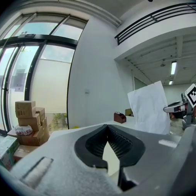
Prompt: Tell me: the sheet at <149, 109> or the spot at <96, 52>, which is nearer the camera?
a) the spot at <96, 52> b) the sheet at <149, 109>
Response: b

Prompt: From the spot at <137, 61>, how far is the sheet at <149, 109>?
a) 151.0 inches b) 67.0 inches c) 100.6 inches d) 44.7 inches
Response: c

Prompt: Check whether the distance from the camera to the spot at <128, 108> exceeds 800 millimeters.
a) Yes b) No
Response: a

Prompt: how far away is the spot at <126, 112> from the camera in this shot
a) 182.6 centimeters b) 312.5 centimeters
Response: a

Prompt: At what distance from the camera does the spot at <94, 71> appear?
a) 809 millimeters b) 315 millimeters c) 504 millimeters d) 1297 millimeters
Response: d

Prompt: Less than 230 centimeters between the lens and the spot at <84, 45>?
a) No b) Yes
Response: b

